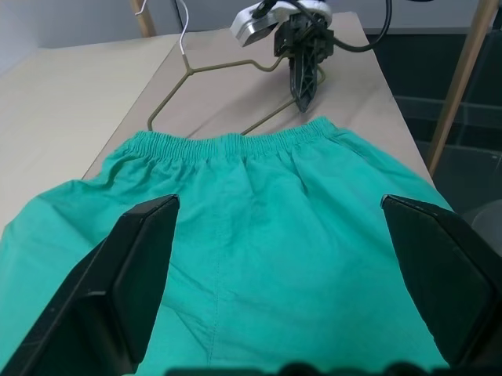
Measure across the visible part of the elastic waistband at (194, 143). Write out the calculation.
Physical size ≈ 23.3 cm
Endpoints: (118, 150), (336, 132)
Apparent size = √((336 - 118)² + (150 - 132)²) = 219 px
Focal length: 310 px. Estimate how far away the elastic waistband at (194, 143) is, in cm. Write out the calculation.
Distance = focal length · physical size / apparent size = 310 · 23.3 / 219 = 33.0 cm
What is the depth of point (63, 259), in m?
0.24
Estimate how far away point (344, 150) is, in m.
0.31
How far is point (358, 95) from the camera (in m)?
0.41
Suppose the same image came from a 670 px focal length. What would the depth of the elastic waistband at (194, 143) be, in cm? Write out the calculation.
Distance = focal length · physical size / apparent size = 670 · 23.3 / 219 = 71.3 cm
